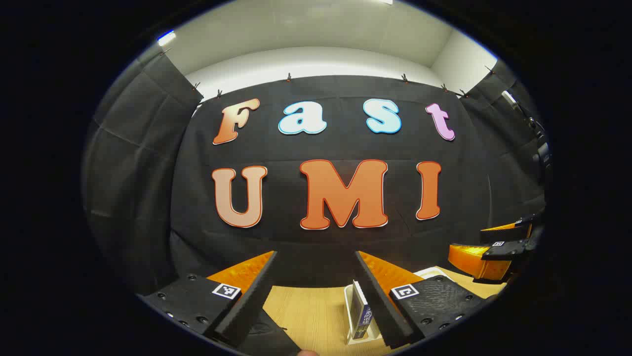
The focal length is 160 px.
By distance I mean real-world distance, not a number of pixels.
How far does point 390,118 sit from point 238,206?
859 mm

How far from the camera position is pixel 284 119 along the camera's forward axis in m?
0.678

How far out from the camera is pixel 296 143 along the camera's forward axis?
0.665 meters

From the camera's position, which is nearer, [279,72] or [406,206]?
[406,206]

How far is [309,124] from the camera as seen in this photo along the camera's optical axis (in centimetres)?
67.4

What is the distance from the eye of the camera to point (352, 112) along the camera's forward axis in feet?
2.187

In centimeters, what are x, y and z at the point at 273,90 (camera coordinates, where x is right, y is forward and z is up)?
(-21.5, 70.0, 55.5)

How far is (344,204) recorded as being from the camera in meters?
0.633

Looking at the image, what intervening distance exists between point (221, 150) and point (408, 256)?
3.707 feet

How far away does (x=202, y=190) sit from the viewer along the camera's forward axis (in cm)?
67.0

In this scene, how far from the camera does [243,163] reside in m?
0.670

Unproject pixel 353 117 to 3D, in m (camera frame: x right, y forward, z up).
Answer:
(0.184, 0.665, 0.336)

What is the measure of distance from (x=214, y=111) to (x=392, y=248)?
1.296 m

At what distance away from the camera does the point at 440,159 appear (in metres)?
0.619

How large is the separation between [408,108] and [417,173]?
399mm

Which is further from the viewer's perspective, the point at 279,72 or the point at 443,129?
the point at 279,72
